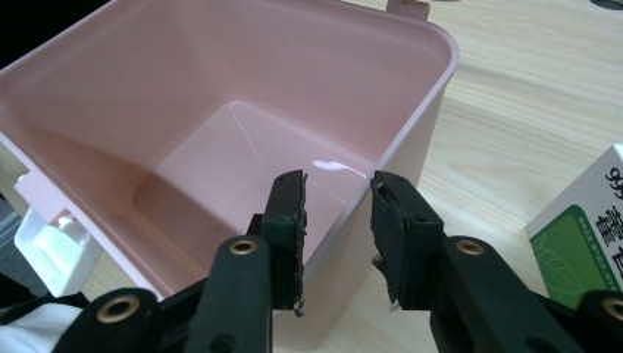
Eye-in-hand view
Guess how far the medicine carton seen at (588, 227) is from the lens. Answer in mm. 155 mm
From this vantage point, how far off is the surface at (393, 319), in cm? 19.9 cm
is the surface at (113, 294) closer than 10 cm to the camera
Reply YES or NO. YES
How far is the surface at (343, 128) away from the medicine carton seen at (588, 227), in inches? 6.4 in
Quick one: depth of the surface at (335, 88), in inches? 8.9 in
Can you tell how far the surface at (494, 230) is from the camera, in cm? 21.8 cm
